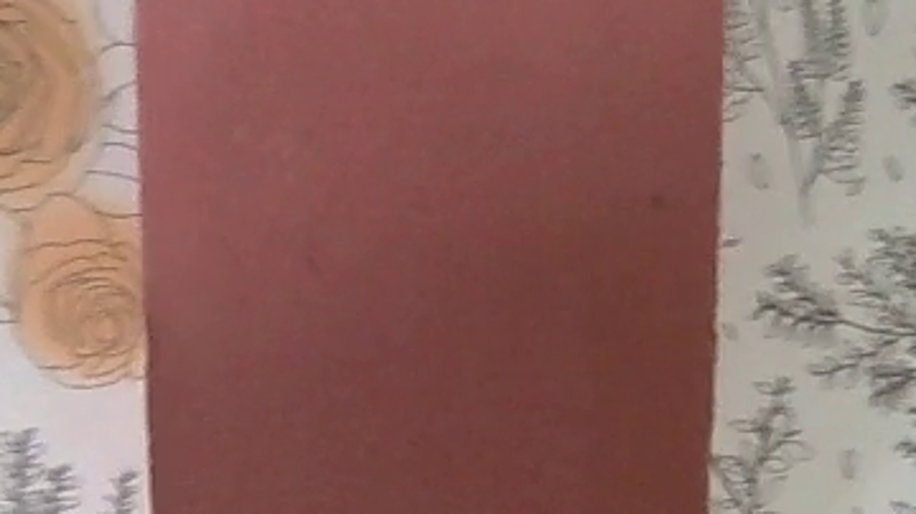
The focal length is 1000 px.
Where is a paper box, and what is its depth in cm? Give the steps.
Position in the image: (433, 215)
Edge pixels: (148, 264), (713, 264)
Size in the image = 713 - 148 = 565 px
Physical size ~ 2.9 cm
Distance = focal length * physical size / size in the image = 1000 * 2.9 / 565 = 5.1 cm
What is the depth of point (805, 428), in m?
0.193
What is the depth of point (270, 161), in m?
0.050
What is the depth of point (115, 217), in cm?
17.4
